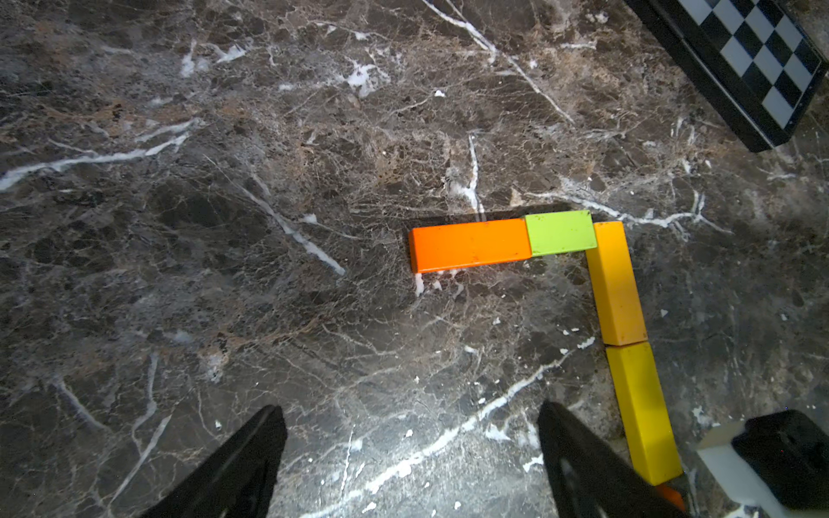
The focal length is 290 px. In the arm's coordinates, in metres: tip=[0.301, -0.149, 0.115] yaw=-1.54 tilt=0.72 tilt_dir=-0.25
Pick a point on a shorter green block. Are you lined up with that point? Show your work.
Shorter green block: at (559, 232)
Where the gripper would land, going straight down: (371, 367)
Error right in the picture ≈ 0.141 m
Error up in the picture ≈ 0.090 m
Picture right, in the arm's axes = (cos(yaw), sin(yaw)) = (cos(-1.54), sin(-1.54)) = (0.031, -1.000)
Picture up, in the arm's axes = (-sin(yaw), cos(yaw)) = (1.000, 0.031)
Move = error right × picture right + error up × picture up = 0.141 × (0.031, -1.000) + 0.090 × (1.000, 0.031) = (0.094, -0.138) m
Goal = tip + move = (0.301, -0.149) + (0.094, -0.138) = (0.395, -0.287) m
Distance to move = √(0.094² + (-0.138)²) = 0.167 m
Lined up (within 0.02 m)? 0.167 ≥ 0.02, so no
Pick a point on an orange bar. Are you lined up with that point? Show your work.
Orange bar: at (447, 247)
Where the gripper would land, going straight down: (371, 367)
Error right in the picture ≈ 0.048 m
Error up in the picture ≈ 0.076 m
Picture right, in the arm's axes = (cos(yaw), sin(yaw)) = (cos(-1.54), sin(-1.54)) = (0.031, -1.000)
Picture up, in the arm's axes = (-sin(yaw), cos(yaw)) = (1.000, 0.031)
Move = error right × picture right + error up × picture up = 0.048 × (0.031, -1.000) + 0.076 × (1.000, 0.031) = (0.077, -0.046) m
Goal = tip + move = (0.301, -0.149) + (0.077, -0.046) = (0.378, -0.195) m
Distance to move = √(0.077² + (-0.046)²) = 0.090 m
Lined up (within 0.02 m)? 0.090 ≥ 0.02, so no
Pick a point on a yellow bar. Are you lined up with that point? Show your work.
Yellow bar: at (654, 456)
Where the gripper would land, going straight down: (371, 367)
Error right in the picture ≈ 0.206 m
Error up in the picture ≈ -0.062 m
Picture right, in the arm's axes = (cos(yaw), sin(yaw)) = (cos(-1.54), sin(-1.54)) = (0.031, -1.000)
Picture up, in the arm's axes = (-sin(yaw), cos(yaw)) = (1.000, 0.031)
Move = error right × picture right + error up × picture up = 0.206 × (0.031, -1.000) + (-0.062) × (1.000, 0.031) = (-0.056, -0.208) m
Goal = tip + move = (0.301, -0.149) + (-0.056, -0.208) = (0.245, -0.357) m
Distance to move = √((-0.056)² + (-0.208)²) = 0.215 m
Lined up (within 0.02 m)? 0.215 ≥ 0.02, so no
